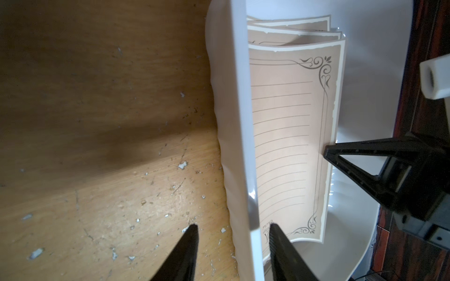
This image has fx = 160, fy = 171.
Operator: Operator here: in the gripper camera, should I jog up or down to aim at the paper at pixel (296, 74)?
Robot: Go up to aim at the paper at pixel (296, 74).
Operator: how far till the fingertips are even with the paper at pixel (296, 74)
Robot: Around 0.125 metres forward.
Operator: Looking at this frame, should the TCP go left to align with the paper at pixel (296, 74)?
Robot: no
